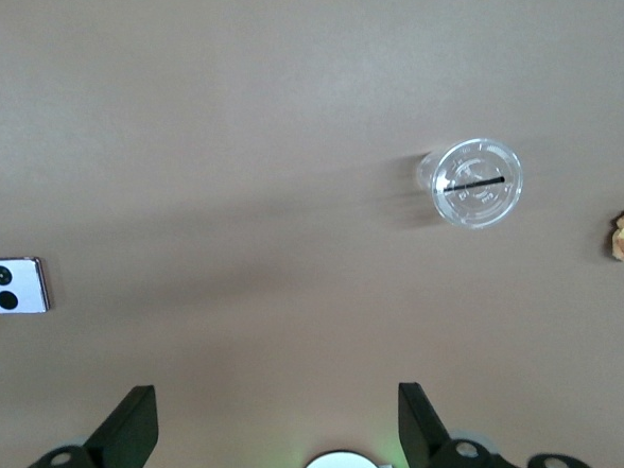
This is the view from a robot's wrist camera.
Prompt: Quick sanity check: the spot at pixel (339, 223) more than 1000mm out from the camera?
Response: no

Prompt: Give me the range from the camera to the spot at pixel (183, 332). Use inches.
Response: 25.2in

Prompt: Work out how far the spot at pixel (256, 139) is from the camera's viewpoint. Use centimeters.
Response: 56.9cm

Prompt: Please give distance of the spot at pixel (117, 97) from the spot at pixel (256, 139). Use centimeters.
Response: 19.7cm

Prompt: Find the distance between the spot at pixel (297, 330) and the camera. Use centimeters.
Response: 63.8cm

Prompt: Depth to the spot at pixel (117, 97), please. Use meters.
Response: 0.555m

